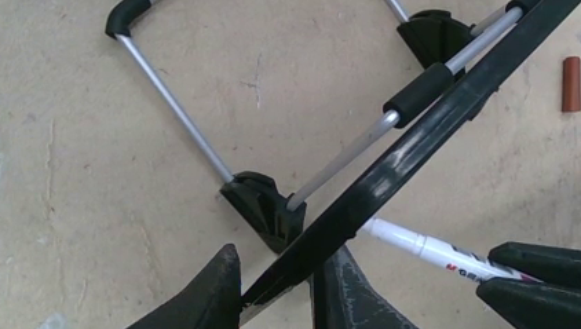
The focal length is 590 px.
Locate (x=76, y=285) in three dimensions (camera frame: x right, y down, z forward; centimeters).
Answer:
(-9.5, 5.4, 26.9)

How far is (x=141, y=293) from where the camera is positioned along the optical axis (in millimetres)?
281

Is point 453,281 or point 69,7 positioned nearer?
point 69,7

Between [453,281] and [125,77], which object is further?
[453,281]

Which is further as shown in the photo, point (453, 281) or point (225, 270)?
point (453, 281)

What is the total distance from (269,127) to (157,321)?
0.23 meters

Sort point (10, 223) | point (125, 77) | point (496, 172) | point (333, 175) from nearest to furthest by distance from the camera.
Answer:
point (10, 223) < point (125, 77) < point (333, 175) < point (496, 172)

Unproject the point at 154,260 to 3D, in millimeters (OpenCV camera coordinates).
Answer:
(-64, 46, 285)

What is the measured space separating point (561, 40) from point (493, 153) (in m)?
0.11

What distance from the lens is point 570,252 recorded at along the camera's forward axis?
21.4cm

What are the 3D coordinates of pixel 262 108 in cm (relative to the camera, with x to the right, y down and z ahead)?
(-1.5, -3.0, 31.6)

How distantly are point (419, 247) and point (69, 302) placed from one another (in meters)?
0.16

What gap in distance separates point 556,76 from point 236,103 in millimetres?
250

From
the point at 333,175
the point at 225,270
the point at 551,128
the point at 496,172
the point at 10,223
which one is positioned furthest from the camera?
the point at 551,128

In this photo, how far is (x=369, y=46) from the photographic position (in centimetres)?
34.9

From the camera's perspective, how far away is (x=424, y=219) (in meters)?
0.36

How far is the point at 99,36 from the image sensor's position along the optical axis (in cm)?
28.4

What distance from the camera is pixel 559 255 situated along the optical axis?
0.21m

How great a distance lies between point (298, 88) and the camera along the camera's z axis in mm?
326

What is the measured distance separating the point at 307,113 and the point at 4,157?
151mm

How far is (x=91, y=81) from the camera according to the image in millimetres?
280

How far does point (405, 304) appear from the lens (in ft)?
1.13

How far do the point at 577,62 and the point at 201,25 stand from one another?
11.00 inches
